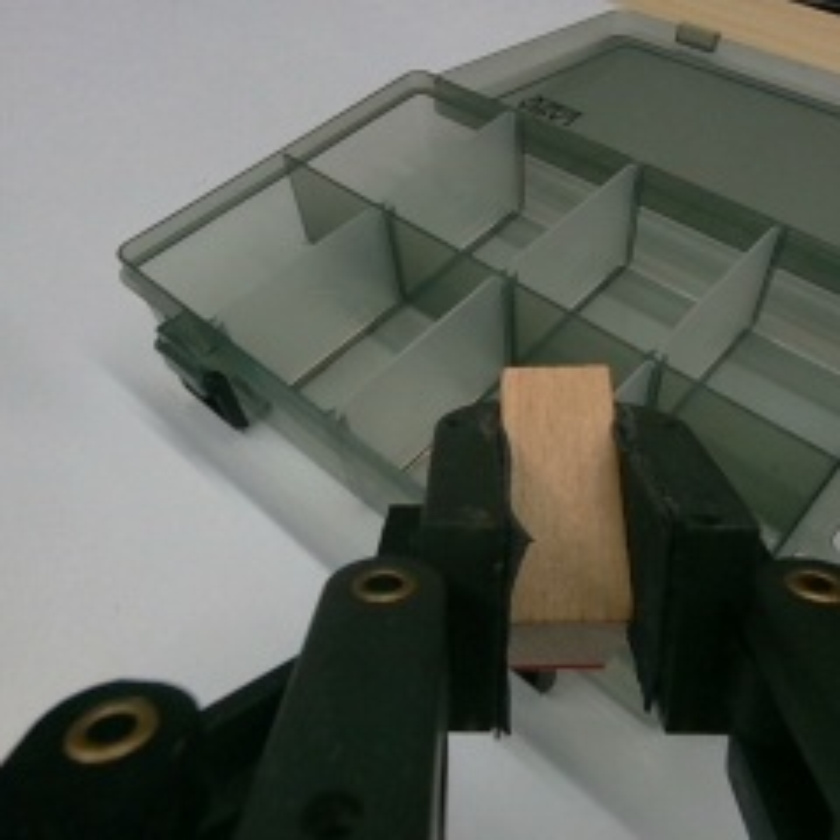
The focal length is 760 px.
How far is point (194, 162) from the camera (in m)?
0.318
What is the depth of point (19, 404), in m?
0.241
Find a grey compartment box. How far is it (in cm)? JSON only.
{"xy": [642, 201], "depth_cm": 24.3}
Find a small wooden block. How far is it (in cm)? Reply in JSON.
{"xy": [568, 596], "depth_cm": 7.7}
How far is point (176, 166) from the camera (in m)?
0.317
